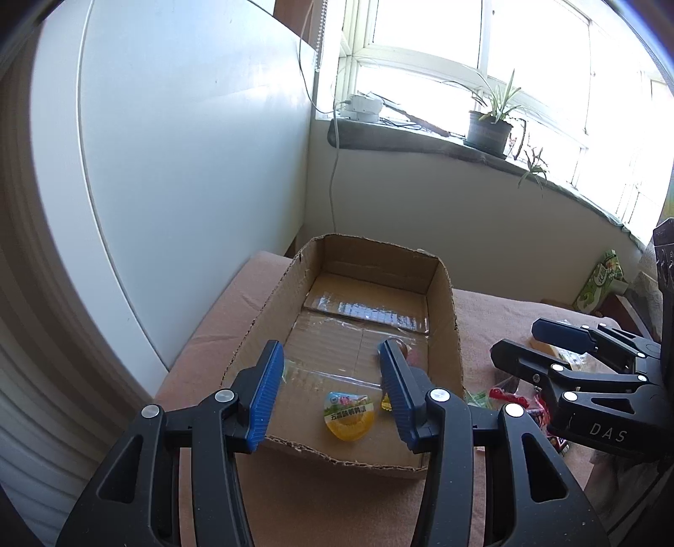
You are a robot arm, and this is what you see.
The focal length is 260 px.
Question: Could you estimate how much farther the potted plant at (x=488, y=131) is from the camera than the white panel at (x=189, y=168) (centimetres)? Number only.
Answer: 32.8

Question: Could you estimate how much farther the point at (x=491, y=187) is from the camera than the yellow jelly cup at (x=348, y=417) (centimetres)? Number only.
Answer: 41.3

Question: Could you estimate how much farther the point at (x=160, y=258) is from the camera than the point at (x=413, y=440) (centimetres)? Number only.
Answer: 13.0

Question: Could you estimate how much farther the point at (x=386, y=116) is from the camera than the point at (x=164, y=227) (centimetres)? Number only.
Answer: 77.4

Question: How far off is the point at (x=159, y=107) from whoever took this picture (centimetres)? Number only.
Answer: 13.6

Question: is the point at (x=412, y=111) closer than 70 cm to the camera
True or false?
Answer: false

